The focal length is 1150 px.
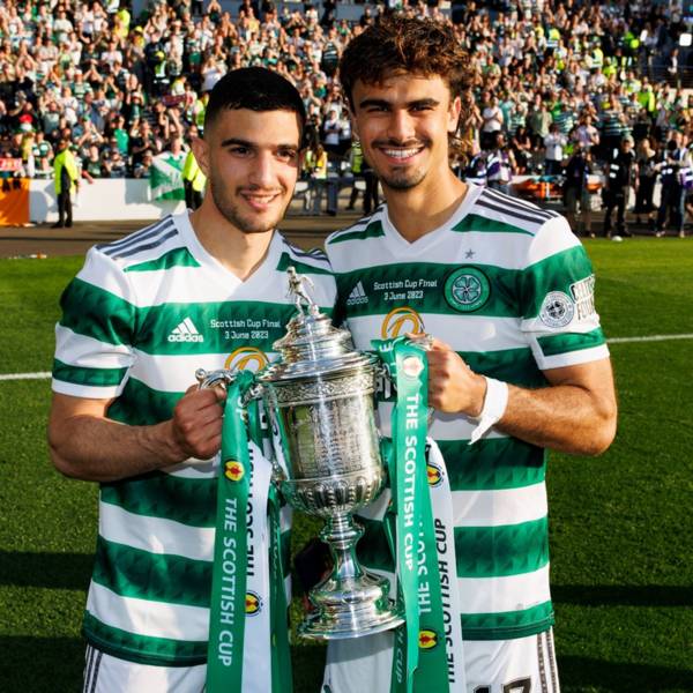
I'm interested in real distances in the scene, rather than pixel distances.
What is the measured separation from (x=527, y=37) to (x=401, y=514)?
3418cm

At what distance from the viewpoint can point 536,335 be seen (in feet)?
9.28

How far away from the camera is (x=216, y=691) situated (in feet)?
8.39

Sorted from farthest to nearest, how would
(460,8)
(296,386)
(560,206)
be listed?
(460,8)
(560,206)
(296,386)

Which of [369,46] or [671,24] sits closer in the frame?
[369,46]

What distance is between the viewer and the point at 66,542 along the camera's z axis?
5.84 m

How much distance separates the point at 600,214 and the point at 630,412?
18612 mm

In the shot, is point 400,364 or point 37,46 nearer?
point 400,364

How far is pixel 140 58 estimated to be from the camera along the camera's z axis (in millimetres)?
27562

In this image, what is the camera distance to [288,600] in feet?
9.49

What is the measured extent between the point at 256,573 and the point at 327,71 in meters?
29.2

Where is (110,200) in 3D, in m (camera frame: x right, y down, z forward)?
(-4.82, -2.98, 23.52)

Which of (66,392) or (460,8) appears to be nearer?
(66,392)

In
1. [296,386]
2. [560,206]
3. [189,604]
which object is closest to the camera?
[296,386]

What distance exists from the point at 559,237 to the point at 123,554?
1.32 meters

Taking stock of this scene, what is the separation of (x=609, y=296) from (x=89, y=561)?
9.08 m

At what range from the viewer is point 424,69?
290 centimetres

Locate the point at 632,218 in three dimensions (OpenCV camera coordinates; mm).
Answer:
(6275, -2802, 25281)

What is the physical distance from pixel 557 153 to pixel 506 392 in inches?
989

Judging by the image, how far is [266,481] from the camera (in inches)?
100

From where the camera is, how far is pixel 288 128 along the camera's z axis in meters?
2.81

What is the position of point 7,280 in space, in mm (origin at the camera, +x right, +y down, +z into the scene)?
(-4256, -834, 14461)

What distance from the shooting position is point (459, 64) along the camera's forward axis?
2973mm
